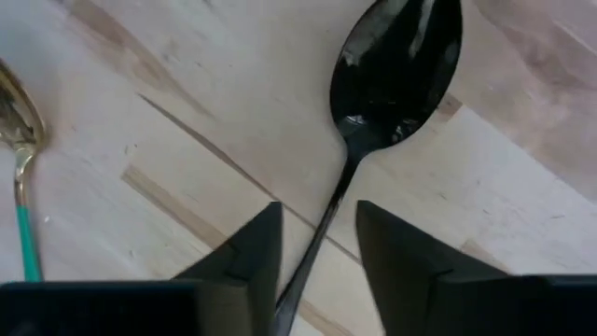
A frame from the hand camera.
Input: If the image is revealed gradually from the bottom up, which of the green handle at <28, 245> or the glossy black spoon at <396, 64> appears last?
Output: The glossy black spoon.
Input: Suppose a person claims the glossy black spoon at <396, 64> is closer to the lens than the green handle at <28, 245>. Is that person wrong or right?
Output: Right.
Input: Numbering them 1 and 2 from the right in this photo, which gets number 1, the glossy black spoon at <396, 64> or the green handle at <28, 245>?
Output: The glossy black spoon.
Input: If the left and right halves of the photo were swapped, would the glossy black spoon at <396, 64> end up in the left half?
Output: Yes.
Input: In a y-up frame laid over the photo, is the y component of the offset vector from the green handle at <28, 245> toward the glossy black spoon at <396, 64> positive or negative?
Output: Positive.
